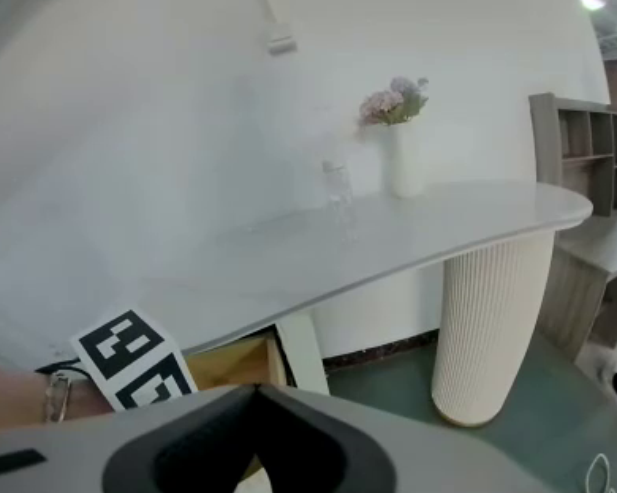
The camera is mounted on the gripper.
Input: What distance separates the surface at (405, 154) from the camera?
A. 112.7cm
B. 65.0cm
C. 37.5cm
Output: B.
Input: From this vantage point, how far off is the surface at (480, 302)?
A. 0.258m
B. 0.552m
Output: B.
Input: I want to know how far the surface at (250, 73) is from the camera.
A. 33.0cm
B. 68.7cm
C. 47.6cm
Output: B.
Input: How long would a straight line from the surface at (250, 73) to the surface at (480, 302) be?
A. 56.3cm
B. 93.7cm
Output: B.
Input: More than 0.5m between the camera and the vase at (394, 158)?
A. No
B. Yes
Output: B.
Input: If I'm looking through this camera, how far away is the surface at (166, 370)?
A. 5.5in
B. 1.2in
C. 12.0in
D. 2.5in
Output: A.
